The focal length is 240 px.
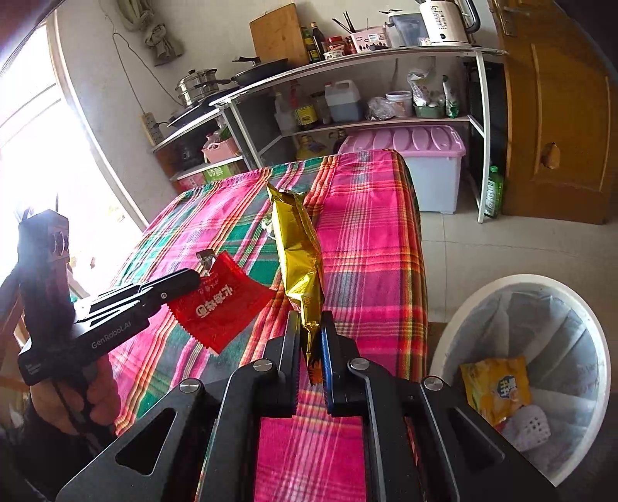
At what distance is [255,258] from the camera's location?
28.2 centimetres

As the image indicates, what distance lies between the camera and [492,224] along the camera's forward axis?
0.796 metres

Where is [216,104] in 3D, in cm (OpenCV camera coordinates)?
(-40.7, -70.0, 84.5)

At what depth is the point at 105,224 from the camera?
1.767 meters

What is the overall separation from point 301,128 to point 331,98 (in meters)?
0.243

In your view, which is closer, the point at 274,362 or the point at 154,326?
the point at 274,362

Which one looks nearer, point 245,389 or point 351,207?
point 245,389

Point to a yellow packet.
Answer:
(496,386)

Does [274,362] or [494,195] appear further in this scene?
[494,195]

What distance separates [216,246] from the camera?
0.331 meters

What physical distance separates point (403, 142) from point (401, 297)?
88.9cm

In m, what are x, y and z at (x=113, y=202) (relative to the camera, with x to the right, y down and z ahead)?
(-1.252, -0.373, 1.125)

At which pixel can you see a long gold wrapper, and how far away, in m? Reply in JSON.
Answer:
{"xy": [299, 263], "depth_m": 0.126}

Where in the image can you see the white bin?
[579,309]

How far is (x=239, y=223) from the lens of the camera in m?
0.360

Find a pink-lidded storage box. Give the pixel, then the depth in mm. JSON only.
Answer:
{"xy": [425, 142], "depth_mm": 789}

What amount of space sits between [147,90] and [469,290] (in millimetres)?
1980

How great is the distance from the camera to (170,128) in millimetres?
1162

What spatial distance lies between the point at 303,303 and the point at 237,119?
3.485 feet

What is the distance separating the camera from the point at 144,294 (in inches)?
5.49

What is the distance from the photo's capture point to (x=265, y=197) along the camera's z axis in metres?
0.388
